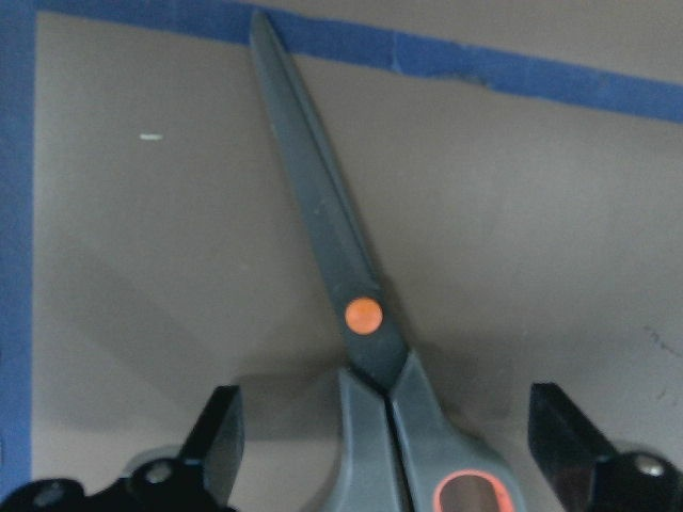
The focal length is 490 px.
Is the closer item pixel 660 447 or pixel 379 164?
pixel 379 164

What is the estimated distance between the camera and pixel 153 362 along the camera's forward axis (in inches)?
5.58

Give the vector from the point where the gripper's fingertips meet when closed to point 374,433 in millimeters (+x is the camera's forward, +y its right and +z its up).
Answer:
(-24, -4, 9)

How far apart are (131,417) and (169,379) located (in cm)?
1.7

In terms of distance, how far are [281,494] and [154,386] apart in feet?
0.169

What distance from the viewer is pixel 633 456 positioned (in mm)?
107

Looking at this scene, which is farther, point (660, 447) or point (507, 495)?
point (660, 447)

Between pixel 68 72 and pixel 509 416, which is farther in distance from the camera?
pixel 509 416

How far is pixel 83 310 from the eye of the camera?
13.8cm

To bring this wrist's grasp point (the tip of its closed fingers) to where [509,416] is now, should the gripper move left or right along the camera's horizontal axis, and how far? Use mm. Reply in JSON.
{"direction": "right", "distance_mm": 39}

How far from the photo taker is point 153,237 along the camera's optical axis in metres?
0.135

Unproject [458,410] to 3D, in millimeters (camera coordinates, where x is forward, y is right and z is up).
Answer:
(151, 34, -48)

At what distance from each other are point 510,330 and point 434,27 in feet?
0.289

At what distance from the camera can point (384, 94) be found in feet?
0.432

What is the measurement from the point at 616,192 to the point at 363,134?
2.94 inches

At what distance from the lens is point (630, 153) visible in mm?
140

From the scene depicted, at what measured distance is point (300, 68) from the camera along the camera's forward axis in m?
0.129

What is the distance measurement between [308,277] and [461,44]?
75mm

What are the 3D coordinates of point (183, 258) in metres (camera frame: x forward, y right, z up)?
(0.137, -0.045, -0.001)

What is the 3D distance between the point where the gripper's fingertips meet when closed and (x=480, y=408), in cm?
3.3

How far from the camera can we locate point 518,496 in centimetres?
14.1

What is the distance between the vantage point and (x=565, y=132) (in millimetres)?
137

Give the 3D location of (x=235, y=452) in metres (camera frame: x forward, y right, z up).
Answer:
(0.141, -0.032, -0.056)

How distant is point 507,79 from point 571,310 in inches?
2.76
